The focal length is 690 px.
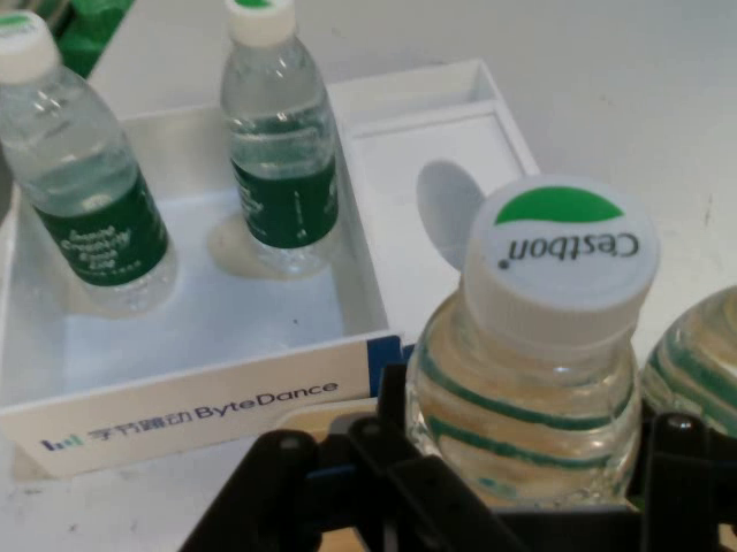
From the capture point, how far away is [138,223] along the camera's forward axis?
38.9 cm

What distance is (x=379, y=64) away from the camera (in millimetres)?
584

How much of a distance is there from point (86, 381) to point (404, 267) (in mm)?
202

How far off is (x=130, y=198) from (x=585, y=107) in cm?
35.0

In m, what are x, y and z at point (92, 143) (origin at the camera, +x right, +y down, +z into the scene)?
(-0.135, -0.065, 0.344)

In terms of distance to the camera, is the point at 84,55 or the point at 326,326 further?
the point at 84,55

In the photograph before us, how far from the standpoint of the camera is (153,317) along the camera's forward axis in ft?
1.436

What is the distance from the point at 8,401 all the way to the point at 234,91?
0.185 m

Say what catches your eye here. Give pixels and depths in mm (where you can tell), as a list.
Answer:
- held bottle (542, 346)
- tray bottle (705, 358): 273 mm
- white box (173, 391): 333 mm

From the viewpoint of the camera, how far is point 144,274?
0.413 metres

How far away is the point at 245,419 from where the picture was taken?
369 millimetres

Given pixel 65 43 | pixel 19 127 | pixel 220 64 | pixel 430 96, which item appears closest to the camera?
pixel 19 127

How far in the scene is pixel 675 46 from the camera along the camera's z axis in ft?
1.909

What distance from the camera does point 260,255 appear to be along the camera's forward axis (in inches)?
17.74

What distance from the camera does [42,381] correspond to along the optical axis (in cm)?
38.0

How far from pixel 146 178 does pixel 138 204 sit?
0.096 meters

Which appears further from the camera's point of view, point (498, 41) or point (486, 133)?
point (498, 41)

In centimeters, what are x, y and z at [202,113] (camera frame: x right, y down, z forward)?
(-10.5, -10.2, 44.0)
